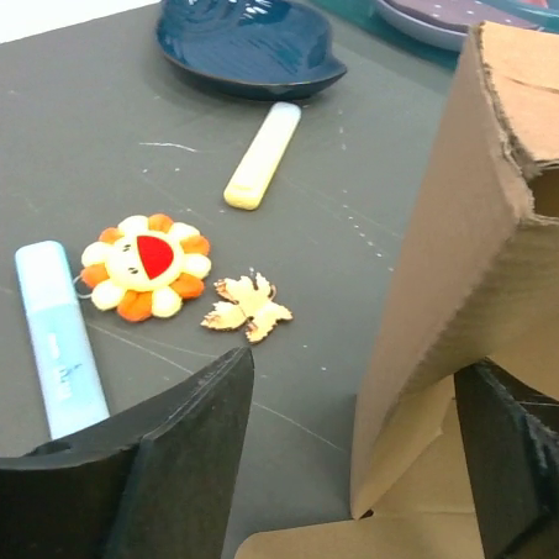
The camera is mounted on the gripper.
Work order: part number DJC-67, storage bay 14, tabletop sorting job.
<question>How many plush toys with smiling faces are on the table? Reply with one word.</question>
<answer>One</answer>
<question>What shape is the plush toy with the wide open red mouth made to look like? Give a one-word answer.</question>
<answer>Flower</answer>
<question>More than 6 centimeters wide: is that true of the yellow marker at (262, 153)? Yes or no?</question>
<answer>No.</answer>
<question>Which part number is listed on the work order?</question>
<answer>The part number listed on the work order is DJC-67.</answer>
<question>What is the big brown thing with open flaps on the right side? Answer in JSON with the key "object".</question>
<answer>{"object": "cardboard box"}</answer>
